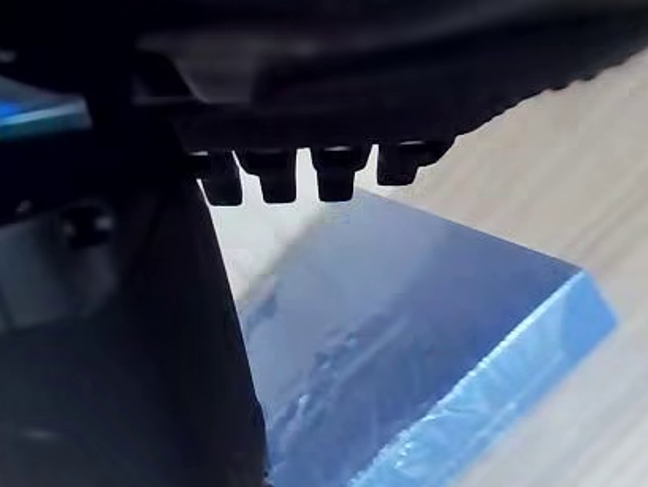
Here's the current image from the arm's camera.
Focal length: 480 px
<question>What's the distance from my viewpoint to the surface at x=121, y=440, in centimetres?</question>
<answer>5</answer>
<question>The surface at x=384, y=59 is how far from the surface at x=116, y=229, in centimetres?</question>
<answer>3</answer>
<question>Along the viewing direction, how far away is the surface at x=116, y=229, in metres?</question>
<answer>0.05</answer>
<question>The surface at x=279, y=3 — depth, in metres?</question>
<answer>0.04</answer>
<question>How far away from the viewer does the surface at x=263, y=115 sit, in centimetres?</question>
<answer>6</answer>
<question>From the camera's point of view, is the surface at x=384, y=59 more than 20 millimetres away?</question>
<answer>Yes</answer>
